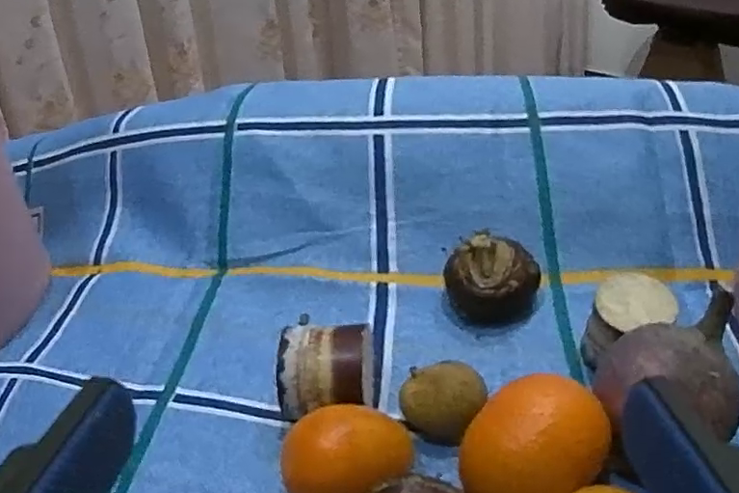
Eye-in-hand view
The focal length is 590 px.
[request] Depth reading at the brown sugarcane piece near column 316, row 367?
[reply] Looks like 18.6 cm.
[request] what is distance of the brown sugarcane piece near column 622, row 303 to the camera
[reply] It's roughly 20.2 cm from the lens.
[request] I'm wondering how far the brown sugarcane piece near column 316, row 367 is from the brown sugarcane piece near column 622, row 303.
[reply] My estimate is 11.2 cm.
